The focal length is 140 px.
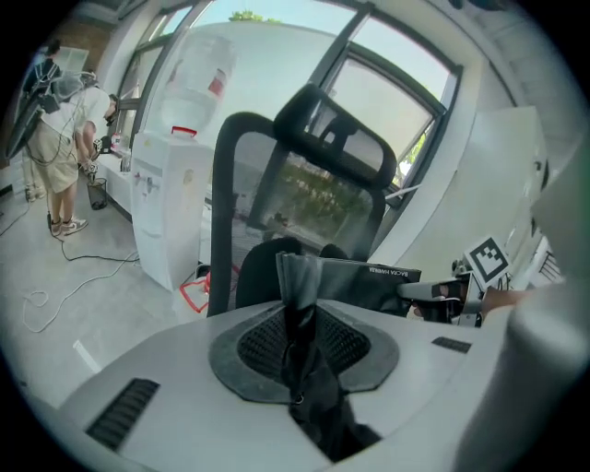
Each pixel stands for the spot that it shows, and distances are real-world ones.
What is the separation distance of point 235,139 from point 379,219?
0.478 meters

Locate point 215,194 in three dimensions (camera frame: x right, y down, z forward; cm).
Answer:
(-14.9, -7.3, 22.8)

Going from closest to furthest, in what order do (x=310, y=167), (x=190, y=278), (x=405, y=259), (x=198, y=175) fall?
(x=310, y=167) < (x=198, y=175) < (x=405, y=259) < (x=190, y=278)

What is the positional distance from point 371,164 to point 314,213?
0.735ft

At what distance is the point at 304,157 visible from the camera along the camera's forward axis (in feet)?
0.979

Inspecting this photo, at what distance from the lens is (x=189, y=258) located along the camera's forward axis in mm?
748

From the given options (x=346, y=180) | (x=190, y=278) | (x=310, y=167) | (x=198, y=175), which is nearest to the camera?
(x=310, y=167)

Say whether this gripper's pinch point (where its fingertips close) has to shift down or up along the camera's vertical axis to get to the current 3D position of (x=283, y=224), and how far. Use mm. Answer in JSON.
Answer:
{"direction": "up", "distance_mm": 76}

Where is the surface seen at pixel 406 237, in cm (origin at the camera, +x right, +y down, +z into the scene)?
(68.6, 1.7, 74.3)

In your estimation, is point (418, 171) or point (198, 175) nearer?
point (198, 175)

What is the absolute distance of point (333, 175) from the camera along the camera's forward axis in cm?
34.7

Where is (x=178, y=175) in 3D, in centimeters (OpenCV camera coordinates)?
(-47.0, -23.5, 42.8)

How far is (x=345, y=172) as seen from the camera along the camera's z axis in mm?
356

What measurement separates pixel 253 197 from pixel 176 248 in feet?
2.140

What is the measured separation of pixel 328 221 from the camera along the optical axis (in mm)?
363

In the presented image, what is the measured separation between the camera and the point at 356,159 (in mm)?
339

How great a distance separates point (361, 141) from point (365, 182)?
118mm

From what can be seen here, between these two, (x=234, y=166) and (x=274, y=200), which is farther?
(x=274, y=200)

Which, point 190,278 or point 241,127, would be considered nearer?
point 241,127

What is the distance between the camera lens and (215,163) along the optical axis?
0.216m

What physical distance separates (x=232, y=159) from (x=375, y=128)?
1.149 metres

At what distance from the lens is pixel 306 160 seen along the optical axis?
0.303 m

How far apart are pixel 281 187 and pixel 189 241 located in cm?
73.1

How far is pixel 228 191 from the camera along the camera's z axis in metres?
0.237

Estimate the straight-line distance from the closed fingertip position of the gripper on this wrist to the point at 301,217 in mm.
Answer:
235

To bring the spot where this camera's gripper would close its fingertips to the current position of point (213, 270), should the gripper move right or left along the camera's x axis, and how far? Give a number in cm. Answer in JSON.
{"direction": "left", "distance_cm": 16.8}

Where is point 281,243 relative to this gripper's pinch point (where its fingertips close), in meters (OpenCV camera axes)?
(-0.040, -0.034, 0.180)
